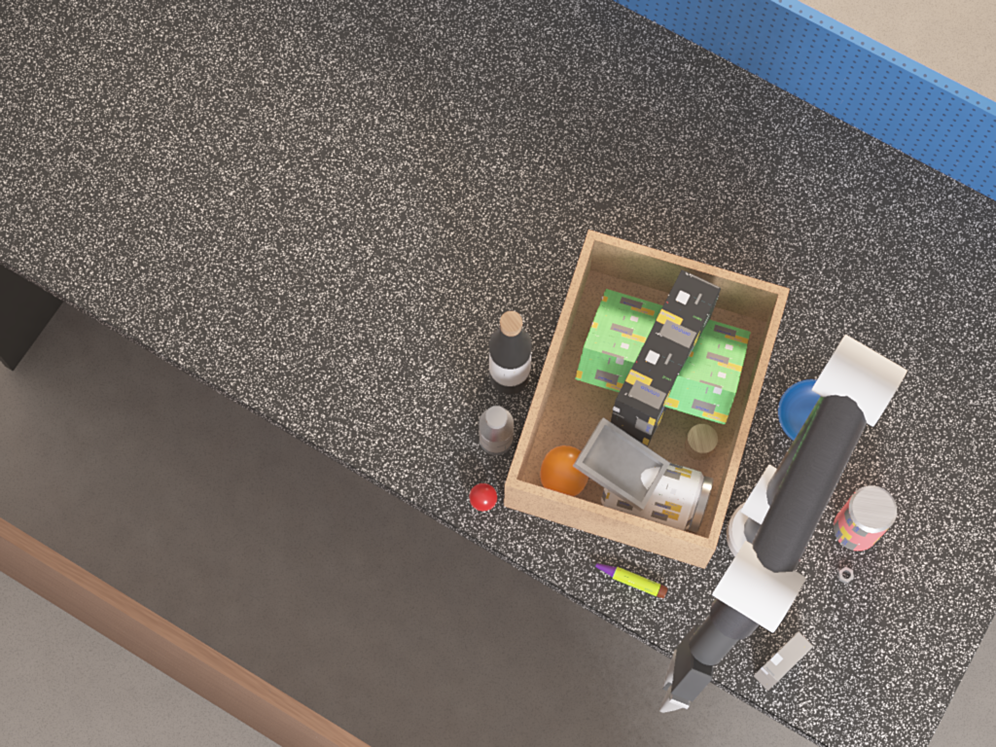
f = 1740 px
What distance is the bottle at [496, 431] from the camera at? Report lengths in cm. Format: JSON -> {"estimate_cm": 245}
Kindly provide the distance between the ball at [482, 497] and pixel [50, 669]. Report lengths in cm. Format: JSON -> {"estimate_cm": 127}
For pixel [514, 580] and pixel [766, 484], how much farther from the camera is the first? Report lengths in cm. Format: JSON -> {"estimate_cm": 111}
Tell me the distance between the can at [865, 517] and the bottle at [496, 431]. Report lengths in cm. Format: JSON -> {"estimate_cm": 52}
